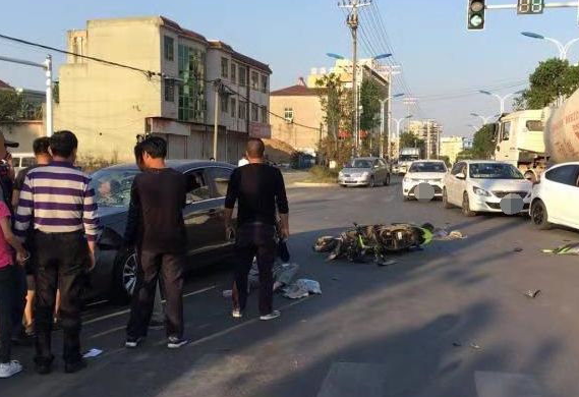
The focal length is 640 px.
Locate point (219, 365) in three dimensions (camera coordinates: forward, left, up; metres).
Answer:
(5.09, 0.56, -1.33)

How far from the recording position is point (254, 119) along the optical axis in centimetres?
6703

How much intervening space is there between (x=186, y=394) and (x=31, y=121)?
5124 cm

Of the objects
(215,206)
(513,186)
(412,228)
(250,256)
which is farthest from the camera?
(513,186)

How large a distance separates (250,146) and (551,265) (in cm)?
560

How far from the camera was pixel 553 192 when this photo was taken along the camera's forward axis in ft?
43.0

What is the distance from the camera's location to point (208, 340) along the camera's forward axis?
5.79 m

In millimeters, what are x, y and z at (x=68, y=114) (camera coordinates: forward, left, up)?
(49949, 17088, 6503)

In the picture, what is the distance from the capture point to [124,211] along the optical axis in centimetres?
724

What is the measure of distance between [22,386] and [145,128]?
4388cm

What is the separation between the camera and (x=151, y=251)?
17.8 ft

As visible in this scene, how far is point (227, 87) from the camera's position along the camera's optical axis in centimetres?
5671

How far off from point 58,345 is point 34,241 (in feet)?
4.00

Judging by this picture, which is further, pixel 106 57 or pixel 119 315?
pixel 106 57

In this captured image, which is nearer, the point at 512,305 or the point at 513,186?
the point at 512,305

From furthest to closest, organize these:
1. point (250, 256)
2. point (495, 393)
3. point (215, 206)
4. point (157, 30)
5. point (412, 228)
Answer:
1. point (157, 30)
2. point (412, 228)
3. point (215, 206)
4. point (250, 256)
5. point (495, 393)

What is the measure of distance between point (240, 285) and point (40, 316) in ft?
6.95

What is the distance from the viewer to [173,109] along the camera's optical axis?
49.1 meters

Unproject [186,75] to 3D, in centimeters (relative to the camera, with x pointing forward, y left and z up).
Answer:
(5072, 812, 970)

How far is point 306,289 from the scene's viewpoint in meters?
7.61

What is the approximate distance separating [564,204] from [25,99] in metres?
64.2

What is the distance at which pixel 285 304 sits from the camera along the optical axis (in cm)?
717

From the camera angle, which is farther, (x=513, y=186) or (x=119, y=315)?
(x=513, y=186)
